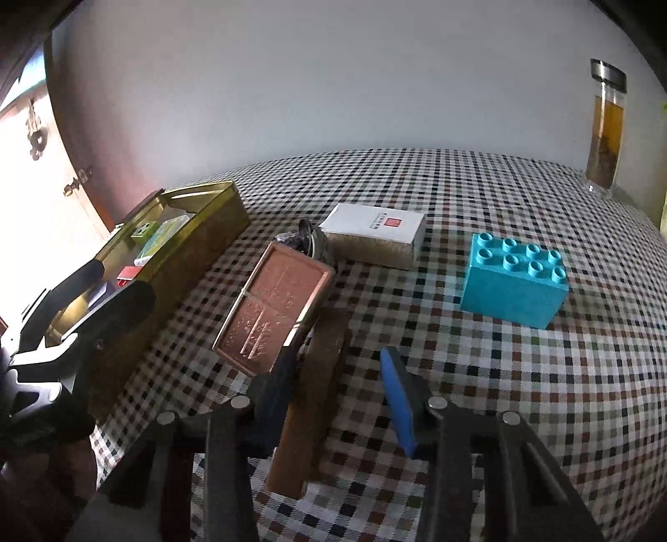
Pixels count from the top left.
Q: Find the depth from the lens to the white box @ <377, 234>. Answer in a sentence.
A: From where the picture was taken, the white box @ <377, 234> is about 17.2 cm away.
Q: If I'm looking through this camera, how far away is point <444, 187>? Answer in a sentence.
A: Measured from the camera, point <444, 187> is 25.4 cm away.
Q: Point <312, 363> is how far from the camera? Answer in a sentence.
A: The distance from the camera to point <312, 363> is 12.0 cm.
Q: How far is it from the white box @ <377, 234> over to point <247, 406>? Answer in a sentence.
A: The straight-line distance between the white box @ <377, 234> and point <247, 406> is 13.6 cm.
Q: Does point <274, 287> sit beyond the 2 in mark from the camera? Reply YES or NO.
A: YES
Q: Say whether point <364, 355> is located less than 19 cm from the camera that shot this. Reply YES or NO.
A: YES
